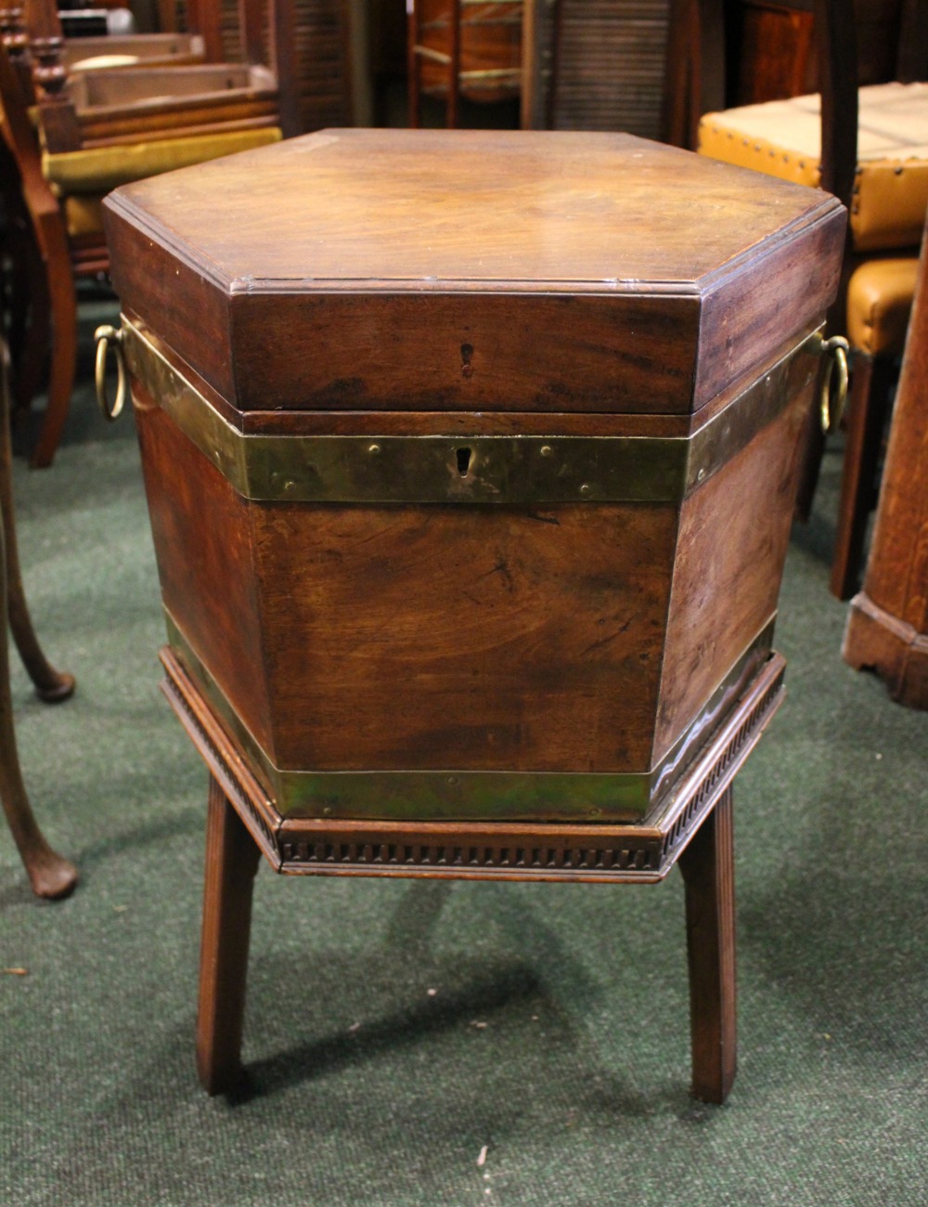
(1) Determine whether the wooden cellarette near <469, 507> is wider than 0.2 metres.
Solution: Yes.
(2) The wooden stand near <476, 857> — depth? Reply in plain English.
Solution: Along the camera's viewing axis, the wooden stand near <476, 857> is 1.259 metres out.
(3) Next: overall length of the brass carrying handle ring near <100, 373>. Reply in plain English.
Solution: The estimate for the length of the brass carrying handle ring near <100, 373> is 0.068 metres.
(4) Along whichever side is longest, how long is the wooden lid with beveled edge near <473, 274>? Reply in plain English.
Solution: A ruler laid along the wooden lid with beveled edge near <473, 274> would read about 0.447 metres.
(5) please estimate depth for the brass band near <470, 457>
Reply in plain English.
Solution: Seen from the camera, the brass band near <470, 457> lies at a depth of 1.137 metres.
